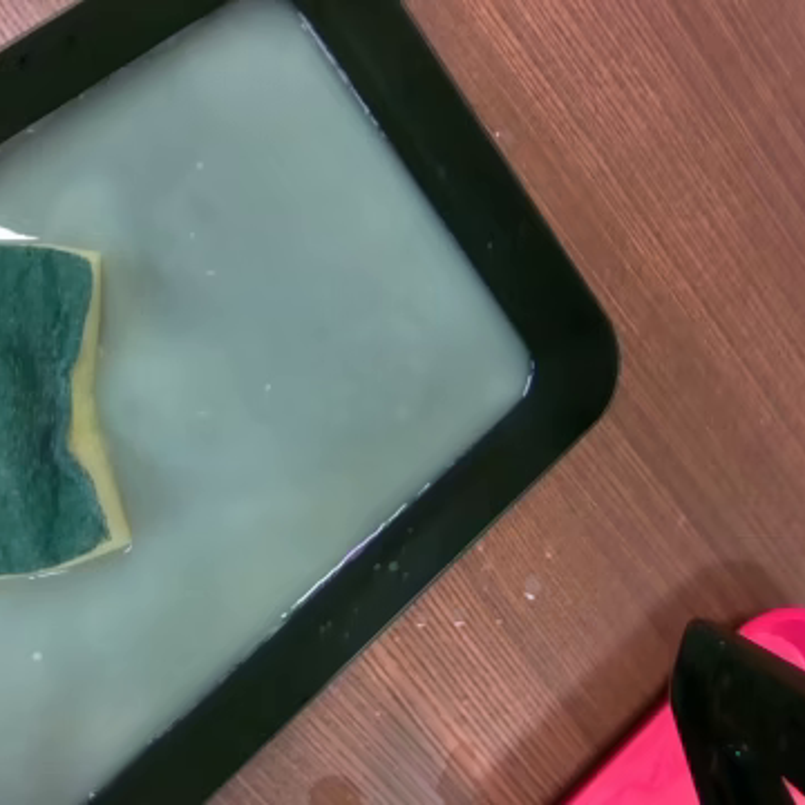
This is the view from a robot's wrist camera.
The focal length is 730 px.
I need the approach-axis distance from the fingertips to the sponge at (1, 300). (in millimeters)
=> 111 mm
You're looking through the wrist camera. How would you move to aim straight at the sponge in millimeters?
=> Left by 80 mm, then up by 13 mm
